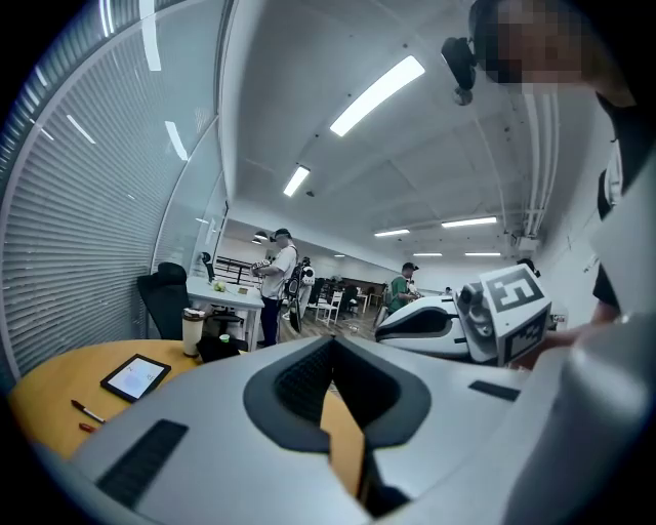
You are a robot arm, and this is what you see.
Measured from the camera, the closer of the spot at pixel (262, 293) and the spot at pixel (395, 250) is the spot at pixel (262, 293).
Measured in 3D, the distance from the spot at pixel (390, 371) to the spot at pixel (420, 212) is 519 centimetres.
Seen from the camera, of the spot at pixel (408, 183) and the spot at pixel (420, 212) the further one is the spot at pixel (420, 212).
